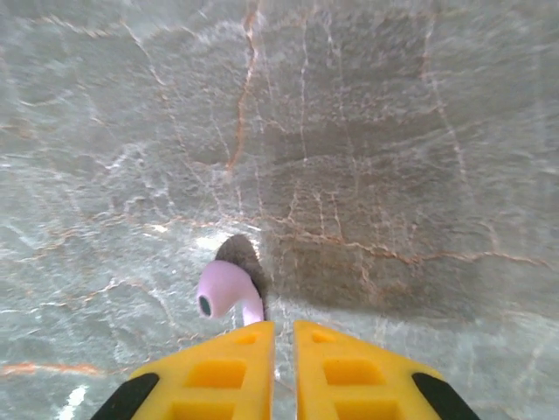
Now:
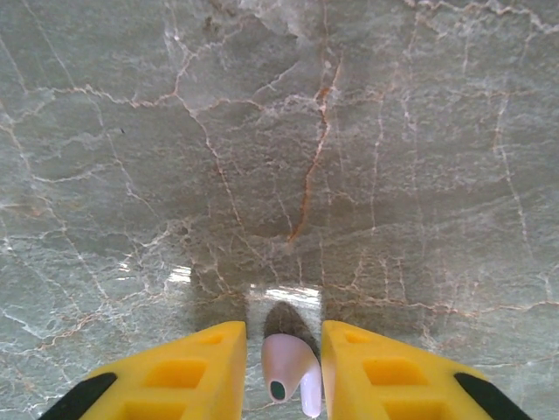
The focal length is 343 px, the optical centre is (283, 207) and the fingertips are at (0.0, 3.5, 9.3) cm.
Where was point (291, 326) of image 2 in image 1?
[235, 256]
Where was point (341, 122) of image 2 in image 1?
[267, 49]
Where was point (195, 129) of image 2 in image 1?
[141, 56]
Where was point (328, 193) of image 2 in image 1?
[260, 121]
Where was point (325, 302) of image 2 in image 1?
[264, 234]
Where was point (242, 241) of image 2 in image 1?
[187, 167]
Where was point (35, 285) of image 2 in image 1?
[26, 200]
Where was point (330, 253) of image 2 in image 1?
[266, 183]
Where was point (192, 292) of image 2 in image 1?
[148, 215]
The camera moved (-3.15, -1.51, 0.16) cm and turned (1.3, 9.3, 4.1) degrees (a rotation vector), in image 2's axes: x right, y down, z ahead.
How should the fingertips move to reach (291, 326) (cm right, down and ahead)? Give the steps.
Match in image 1: (235, 256)
Lens distortion: small
With the camera's turn undone = (235, 256) rotated by (-1.3, -9.3, -4.1) degrees = (180, 271)
Disparity in x = 180 − 291 = -111 px
Pixels from centre = 180 − 283 = -103 px
Depth = (focal length × move right − pixels from centre × move ahead) / disparity = (343 × (-3.15) − (-103) × 0.16) / (-111) = (-1080.45 − (-16.48)) / (-111) = -1063.97 / (-111) = 9.6 cm
Right of the camera = (x − centre x) × depth / focal length = (291 − 283) × 9.6 / 343 = 0.2 cm
Down from the camera = (y − centre y) × depth / focal length = (326 − 207) × 9.6 / 343 = 3.3 cm
From the fingertips = (right, down, depth) − fingertips = (0.2, 3.3, 9.6) − (0.0, 3.5, 9.3) = (0.2, -0.2, 0.3) cm
Would the fingertips close on that exact spot? yes
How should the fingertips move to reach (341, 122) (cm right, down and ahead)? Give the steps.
Match in image 1: (267, 49)
Lens distortion: small
With the camera's turn undone = (267, 49) rotated by (-1.3, -9.3, -4.1) degrees = (200, 58)
Disparity in x = 200 − 341 = -141 px
Pixels from centre = 200 − 283 = -83 px
Depth = (focal length × move right − pixels from centre × move ahead) / disparity = (343 × (-3.15) − (-83) × 0.16) / (-141) = (-1080.45 − (-13.28)) / (-141) = -1067.17 / (-141) = 7.6 cm
Right of the camera = (x − centre x) × depth / focal length = (341 − 283) × 7.6 / 343 = 1.3 cm
Down from the camera = (y − centre y) × depth / focal length = (122 − 207) × 7.6 / 343 = -1.9 cm
From the fingertips = (right, down, depth) − fingertips = (1.3, -1.9, 7.6) − (0.0, 3.5, 9.3) = (1.3, -5.4, -1.7) cm
Would the fingertips close on that exact spot? no
